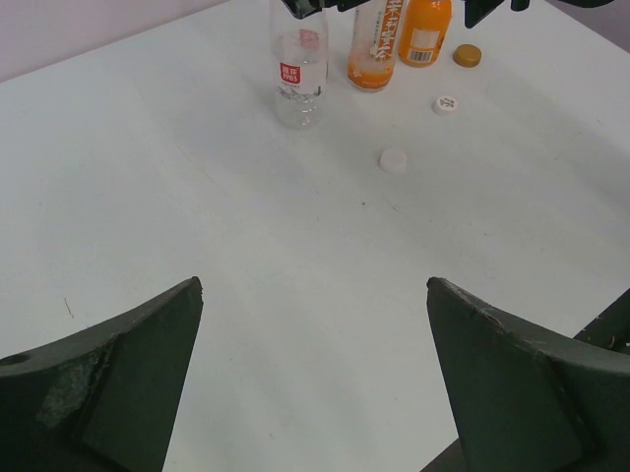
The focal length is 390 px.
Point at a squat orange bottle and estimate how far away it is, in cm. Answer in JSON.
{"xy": [427, 19], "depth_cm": 51.0}
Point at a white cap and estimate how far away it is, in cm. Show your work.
Location: (445, 105)
Edge pixels: (433, 108), (457, 102)
Apparent size = sqrt((457 - 433)^2 + (108 - 102)^2) = 25 px
True size ≈ 3.6 cm
Distance from the camera = focal length * true size / apparent size = 390 * 3.6 / 25 = 56.2 cm
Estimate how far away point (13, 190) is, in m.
0.465
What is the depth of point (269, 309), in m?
0.400
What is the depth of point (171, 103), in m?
0.533
